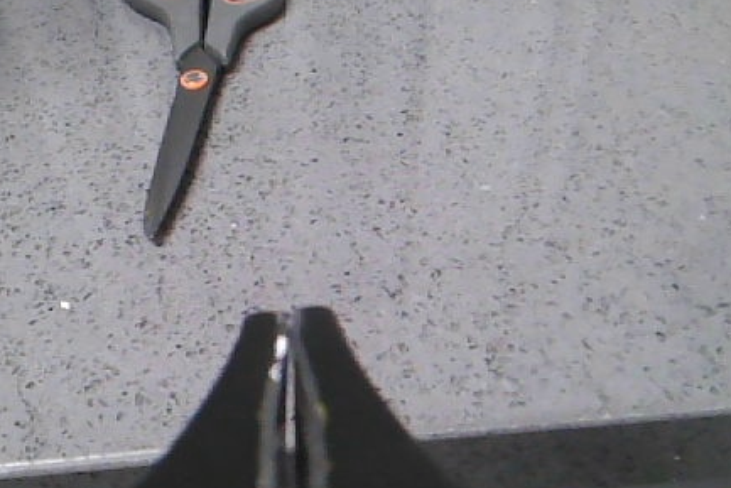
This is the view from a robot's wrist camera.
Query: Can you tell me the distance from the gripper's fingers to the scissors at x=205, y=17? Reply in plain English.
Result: The fingertips are 0.271 metres from the scissors at x=205, y=17.
